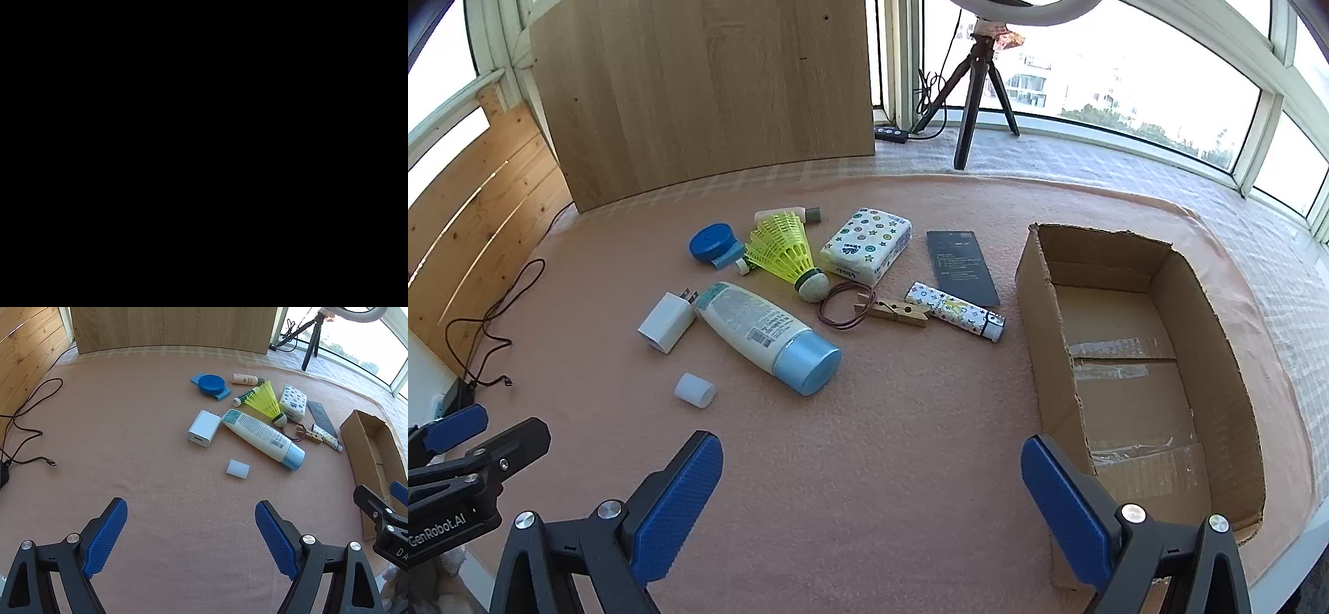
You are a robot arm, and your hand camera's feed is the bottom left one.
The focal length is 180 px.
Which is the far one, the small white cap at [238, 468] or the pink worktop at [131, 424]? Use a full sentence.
Of the small white cap at [238, 468] and the pink worktop at [131, 424], the one with the larger depth is the pink worktop.
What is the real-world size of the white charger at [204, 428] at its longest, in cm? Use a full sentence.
The estimated length of the white charger at [204, 428] is 5 centimeters.
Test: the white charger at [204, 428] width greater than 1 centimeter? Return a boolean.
True
